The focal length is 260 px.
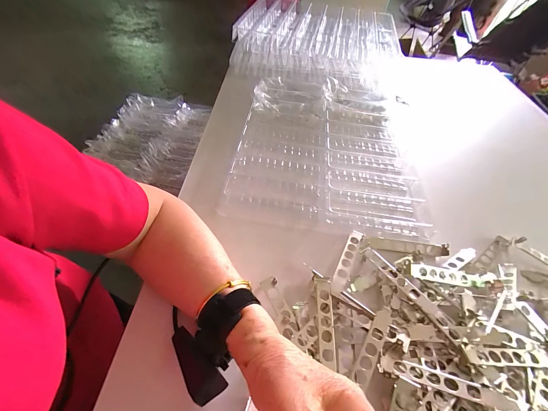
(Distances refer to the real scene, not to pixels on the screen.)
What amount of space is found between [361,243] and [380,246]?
0.107ft

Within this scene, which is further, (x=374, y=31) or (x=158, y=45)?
(x=158, y=45)

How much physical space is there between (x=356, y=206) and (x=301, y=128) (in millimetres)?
222

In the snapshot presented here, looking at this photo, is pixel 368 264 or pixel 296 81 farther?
pixel 296 81

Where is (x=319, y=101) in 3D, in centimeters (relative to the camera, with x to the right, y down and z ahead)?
(10.3, -23.4, 59.6)

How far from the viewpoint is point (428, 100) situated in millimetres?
978

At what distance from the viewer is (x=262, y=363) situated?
0.21 m

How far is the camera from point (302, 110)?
58.6 cm

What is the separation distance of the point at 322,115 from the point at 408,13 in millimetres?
2300

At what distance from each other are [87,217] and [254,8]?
85.5 cm

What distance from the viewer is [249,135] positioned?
0.55 metres

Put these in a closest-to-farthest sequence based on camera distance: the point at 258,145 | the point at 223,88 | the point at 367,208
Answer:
the point at 367,208
the point at 258,145
the point at 223,88

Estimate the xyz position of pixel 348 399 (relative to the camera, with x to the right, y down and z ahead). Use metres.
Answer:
(0.054, 0.139, 0.190)

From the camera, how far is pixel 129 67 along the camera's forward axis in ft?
6.91

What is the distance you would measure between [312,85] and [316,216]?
35.3cm

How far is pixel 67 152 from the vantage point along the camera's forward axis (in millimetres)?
232

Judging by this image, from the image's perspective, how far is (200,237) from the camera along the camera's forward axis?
0.30 metres

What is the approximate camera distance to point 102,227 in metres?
0.25

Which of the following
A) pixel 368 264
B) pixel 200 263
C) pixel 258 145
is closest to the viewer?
pixel 200 263

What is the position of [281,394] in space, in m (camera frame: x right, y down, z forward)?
(0.005, 0.131, 0.184)

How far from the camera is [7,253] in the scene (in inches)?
7.16

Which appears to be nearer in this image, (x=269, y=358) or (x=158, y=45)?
(x=269, y=358)

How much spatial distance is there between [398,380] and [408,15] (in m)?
2.74
